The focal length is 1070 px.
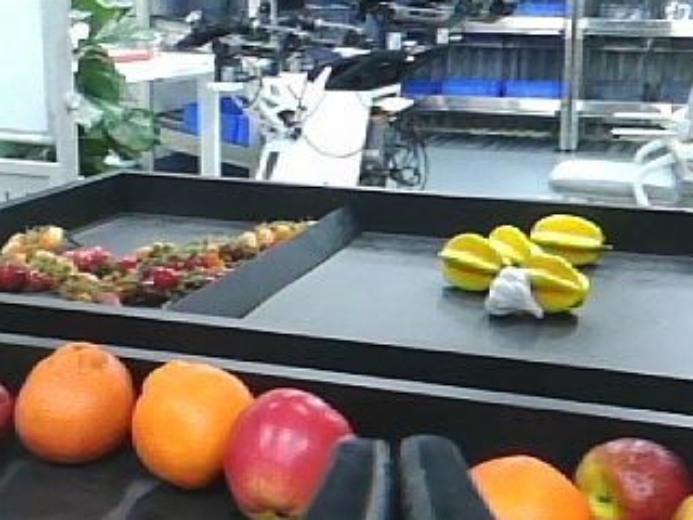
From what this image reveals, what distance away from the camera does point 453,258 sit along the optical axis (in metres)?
1.359

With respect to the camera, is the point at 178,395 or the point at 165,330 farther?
the point at 165,330

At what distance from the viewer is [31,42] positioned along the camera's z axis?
1.690 meters

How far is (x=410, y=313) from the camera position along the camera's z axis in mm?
1271

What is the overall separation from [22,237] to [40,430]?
2.296 ft

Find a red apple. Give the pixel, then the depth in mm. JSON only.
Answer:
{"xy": [284, 453], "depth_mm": 734}

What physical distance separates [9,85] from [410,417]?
1.128 meters

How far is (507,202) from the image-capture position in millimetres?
1587

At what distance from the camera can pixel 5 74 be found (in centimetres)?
172.3

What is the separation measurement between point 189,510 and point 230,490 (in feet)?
0.137

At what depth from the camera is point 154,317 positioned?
102.4 cm

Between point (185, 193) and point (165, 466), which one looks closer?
point (165, 466)

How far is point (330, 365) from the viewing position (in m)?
0.970

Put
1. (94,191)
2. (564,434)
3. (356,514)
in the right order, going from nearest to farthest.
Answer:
1. (356,514)
2. (564,434)
3. (94,191)

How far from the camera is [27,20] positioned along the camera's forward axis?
1.680m

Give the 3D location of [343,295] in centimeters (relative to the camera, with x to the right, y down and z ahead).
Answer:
(-0.4, 4.5, 134.4)

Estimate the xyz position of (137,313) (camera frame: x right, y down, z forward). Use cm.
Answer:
(-19.9, 5.1, 104.2)

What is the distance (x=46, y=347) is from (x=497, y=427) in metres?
0.394
